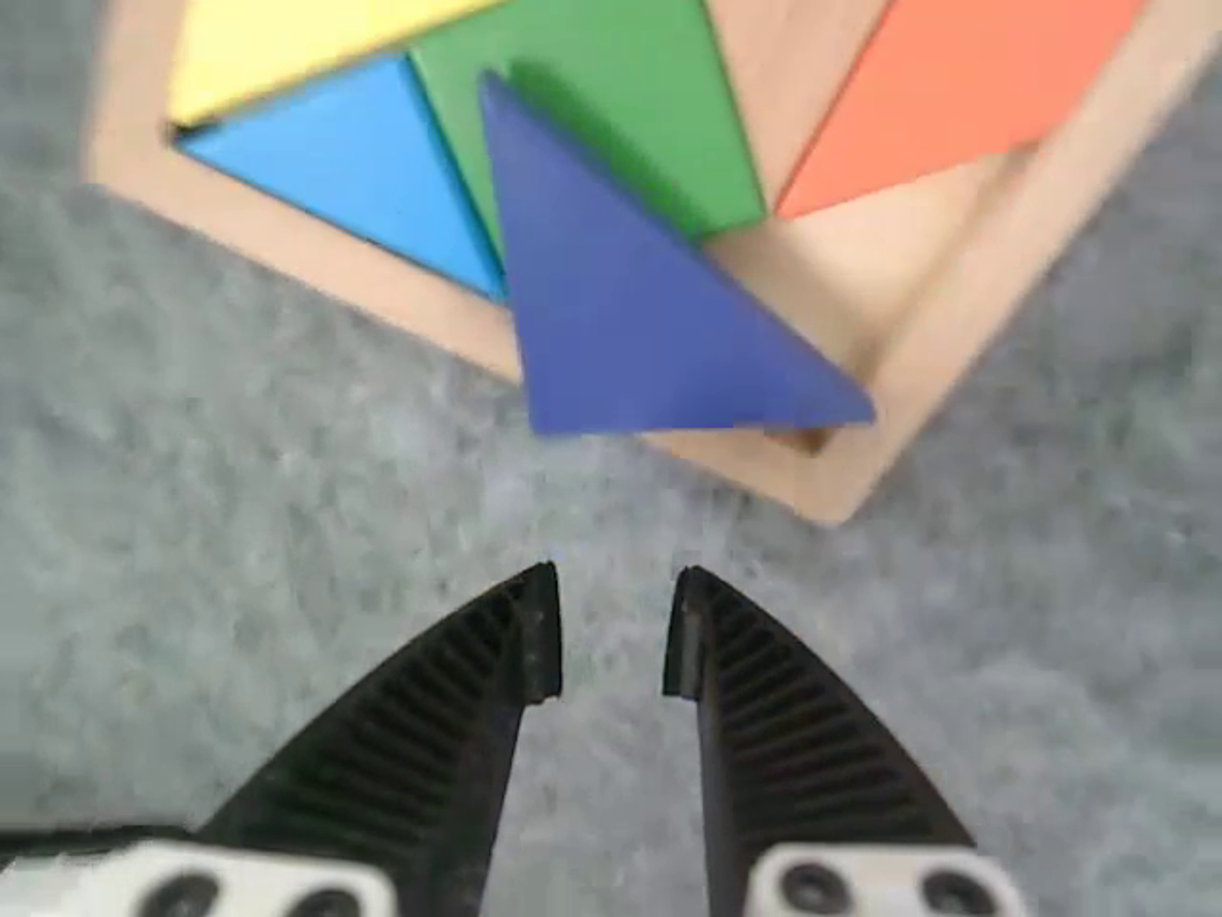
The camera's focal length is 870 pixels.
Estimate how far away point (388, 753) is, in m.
0.091
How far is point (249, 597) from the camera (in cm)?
17.0
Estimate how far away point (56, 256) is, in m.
0.138
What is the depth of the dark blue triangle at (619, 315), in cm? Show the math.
Real size: about 3.3 cm
Endpoints: (530, 419), (685, 239)
Size in pixels = sqrt((685 - 530)^2 + (419 - 239)^2) = 238 px
Distance from the camera = focal length * real size / size in pixels = 870 * 3.3 / 238 = 12.1 cm
